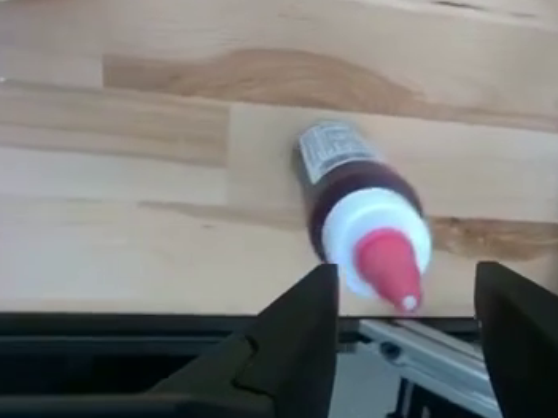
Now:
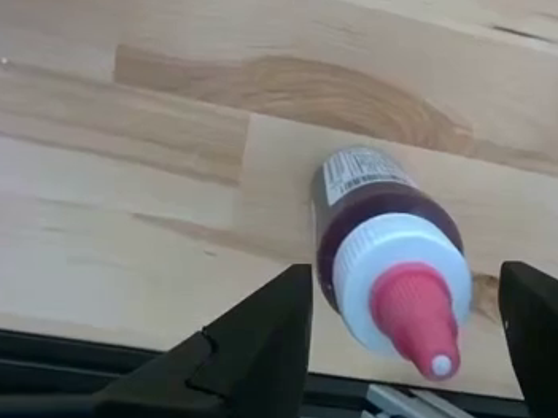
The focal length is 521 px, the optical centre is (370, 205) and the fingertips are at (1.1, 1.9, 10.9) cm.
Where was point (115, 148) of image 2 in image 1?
[112, 146]
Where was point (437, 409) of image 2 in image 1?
[420, 333]
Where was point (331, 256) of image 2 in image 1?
[319, 226]
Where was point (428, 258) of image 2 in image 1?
[396, 224]
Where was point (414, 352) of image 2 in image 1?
[389, 294]
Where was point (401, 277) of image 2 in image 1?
[376, 240]
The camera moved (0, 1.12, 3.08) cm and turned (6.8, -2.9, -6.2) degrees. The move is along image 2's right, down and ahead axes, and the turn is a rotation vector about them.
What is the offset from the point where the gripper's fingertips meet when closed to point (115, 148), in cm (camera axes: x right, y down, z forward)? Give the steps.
In image 1: (112, 146)
Lens distortion: small
Corrected for the turn = (112, 146) rotated by (-6.8, 2.9, 6.2) degrees = (150, 183)
Shift in x = 150 − 115 = 35 px
Pixels from centre = 150 − 370 = -220 px
Depth = (focal length × move right − pixels from centre × move ahead) / shift = (521 × 0 − (-220) × 3.08) / 35 = (0 − (-677.6)) / 35 = 677.6 / 35 = 19.4 cm
Right of the camera = (x − centre x) × depth / focal length = (115 − 370) × 19.4 / 521 = -9.5 cm
Down from the camera = (y − centre y) × depth / focal length = (148 − 205) × 19.4 / 521 = -2.1 cm
From the fingertips = (right, down, depth) − fingertips = (-9.5, -2.1, 19.4) − (1.1, 1.9, 10.9) = (-10.6, -4.0, 8.5) cm
Would closing now pinch that exact spot? no
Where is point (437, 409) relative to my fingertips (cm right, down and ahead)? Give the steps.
In image 1: (420, 333)
Lens distortion: small
Corrected for the turn = (420, 333) rotated by (-6.8, 2.9, 6.2) degrees = (431, 408)
Shift in x = 431 − 437 = -6 px, too small to triangulate
Estimated depth ≈ 21.0 cm
Right of the camera = (x − centre x) × depth / focal length = (437 − 370) × 21.0 / 521 = 2.7 cm
Down from the camera = (y − centre y) × depth / focal length = (409 − 205) × 21.0 / 521 = 8.2 cm
From the fingertips = (right, down, depth) − fingertips = (2.7, 8.2, 21.0) − (1.1, 1.9, 10.9) = (1.6, 6.3, 10.1) cm
Would closing now pinch that exact spot? no
